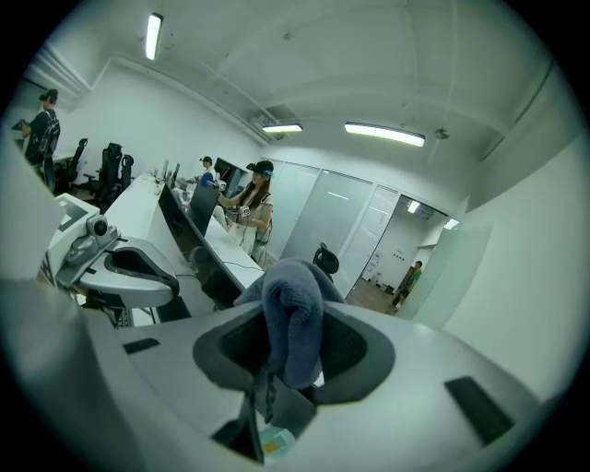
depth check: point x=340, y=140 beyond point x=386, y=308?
no
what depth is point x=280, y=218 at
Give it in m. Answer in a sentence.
It's 3.36 m away.
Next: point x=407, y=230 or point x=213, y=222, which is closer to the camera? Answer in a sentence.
It's point x=213, y=222.
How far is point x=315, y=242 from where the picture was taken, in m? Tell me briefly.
2.78 m, roughly.
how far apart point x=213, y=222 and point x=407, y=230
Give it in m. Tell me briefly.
6.00 m
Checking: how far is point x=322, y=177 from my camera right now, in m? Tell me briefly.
Estimated at 2.86 m.
